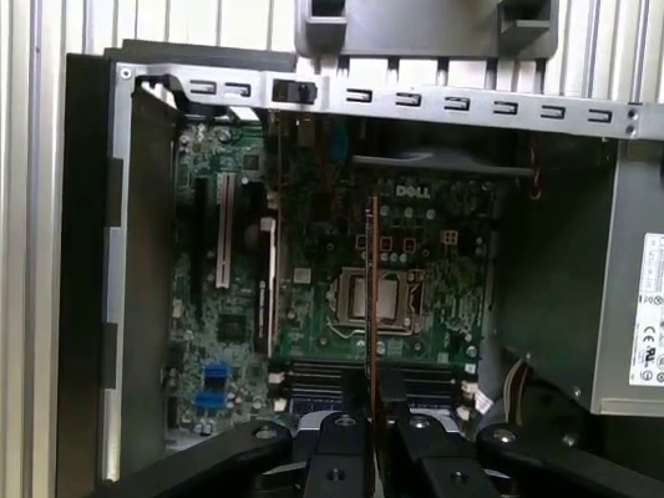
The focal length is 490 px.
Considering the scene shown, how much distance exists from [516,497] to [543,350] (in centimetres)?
22.7

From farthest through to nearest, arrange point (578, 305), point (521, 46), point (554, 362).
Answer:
point (521, 46) > point (554, 362) > point (578, 305)

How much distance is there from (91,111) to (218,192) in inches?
6.26

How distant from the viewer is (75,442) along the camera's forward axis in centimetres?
23.1

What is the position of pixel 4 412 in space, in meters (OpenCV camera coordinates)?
(-0.264, 0.132, 0.396)

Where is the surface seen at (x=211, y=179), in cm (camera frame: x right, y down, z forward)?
(-9.1, -5.2, 37.1)

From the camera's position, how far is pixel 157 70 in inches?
8.46

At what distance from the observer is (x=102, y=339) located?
0.228 m

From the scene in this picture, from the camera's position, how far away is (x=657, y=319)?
0.248 m

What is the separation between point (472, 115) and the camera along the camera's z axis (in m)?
0.219

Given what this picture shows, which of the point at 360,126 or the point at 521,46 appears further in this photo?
the point at 521,46

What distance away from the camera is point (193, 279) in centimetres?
37.4

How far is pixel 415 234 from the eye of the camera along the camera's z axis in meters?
0.383

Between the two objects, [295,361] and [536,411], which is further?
[536,411]

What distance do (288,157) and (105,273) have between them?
18.3 centimetres

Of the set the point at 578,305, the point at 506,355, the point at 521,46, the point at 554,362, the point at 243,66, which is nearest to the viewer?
the point at 243,66

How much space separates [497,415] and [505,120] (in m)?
0.279

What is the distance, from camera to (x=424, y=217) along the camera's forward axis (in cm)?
38.2

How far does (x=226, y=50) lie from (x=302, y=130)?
0.108 m

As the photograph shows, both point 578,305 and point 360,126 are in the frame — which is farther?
point 578,305

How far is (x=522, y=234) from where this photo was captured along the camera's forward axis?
1.140 feet

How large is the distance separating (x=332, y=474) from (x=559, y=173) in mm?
260

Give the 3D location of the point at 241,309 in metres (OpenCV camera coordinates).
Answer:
(-0.071, 0.047, 0.384)
